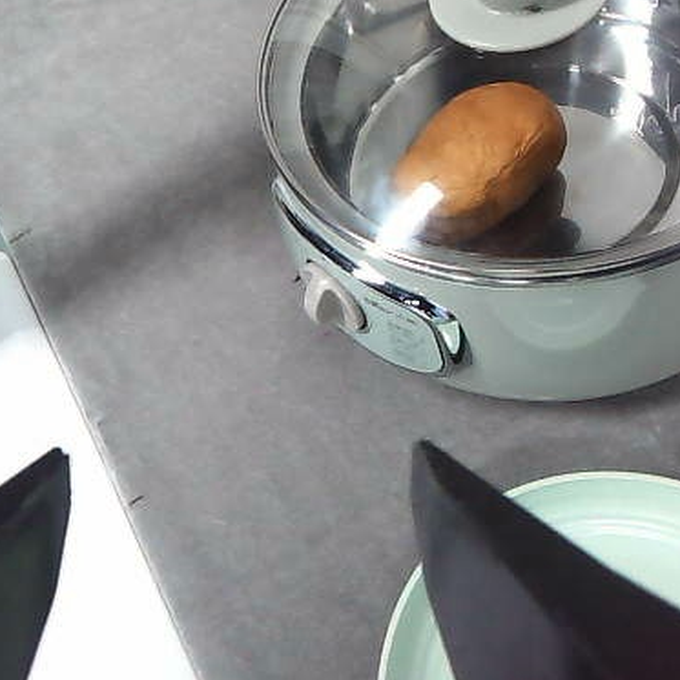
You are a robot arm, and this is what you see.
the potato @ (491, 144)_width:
74 millimeters.
